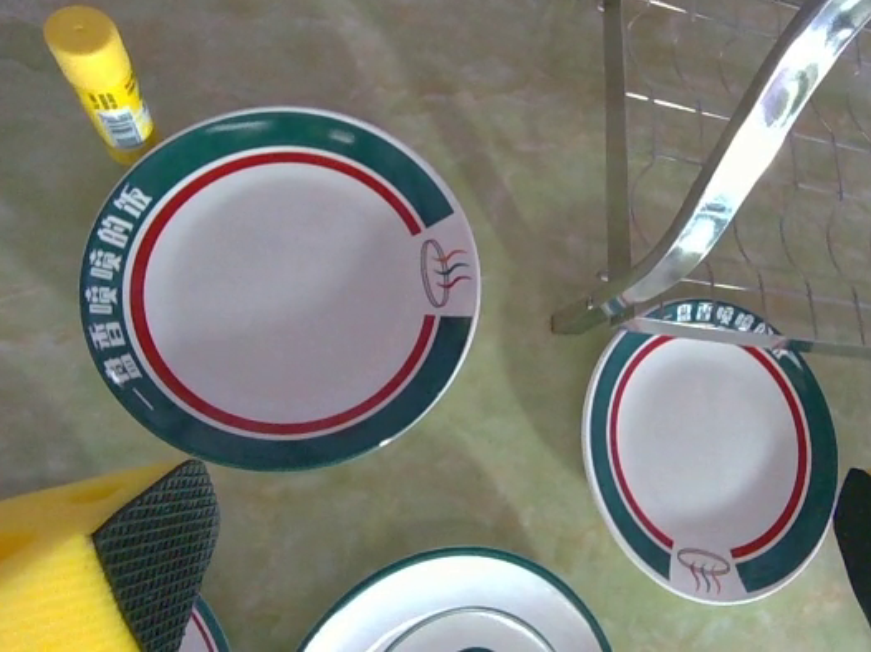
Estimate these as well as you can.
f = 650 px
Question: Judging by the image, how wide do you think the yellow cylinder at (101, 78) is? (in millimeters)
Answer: My estimate is 28 mm.

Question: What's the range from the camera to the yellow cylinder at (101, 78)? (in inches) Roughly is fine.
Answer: Estimated at 11 in.

